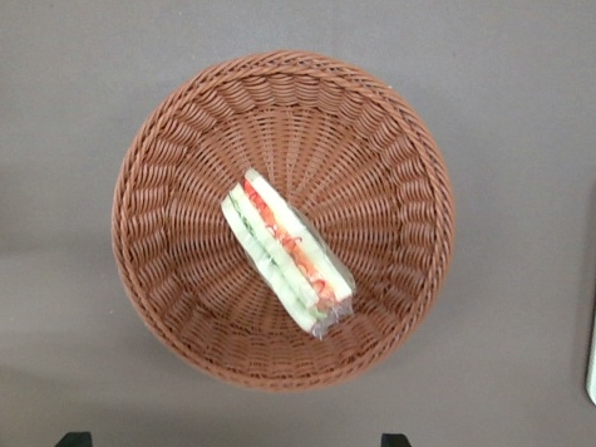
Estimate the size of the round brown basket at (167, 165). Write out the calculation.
Real size ~ 28.8 cm
Edge pixels: (112, 220), (452, 220)
Apparent size = 452 - 112 = 340 px
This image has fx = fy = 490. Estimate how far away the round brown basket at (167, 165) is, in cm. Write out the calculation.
Distance from the camera = focal length * real size / apparent size = 490 * 28.8 / 340 = 41.5 cm
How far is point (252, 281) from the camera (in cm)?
47.1
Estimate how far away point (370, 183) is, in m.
0.444
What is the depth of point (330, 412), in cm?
52.9
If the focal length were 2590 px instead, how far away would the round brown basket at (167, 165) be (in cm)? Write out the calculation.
Distance from the camera = focal length * real size / apparent size = 2590 * 28.8 / 340 = 219.4 cm
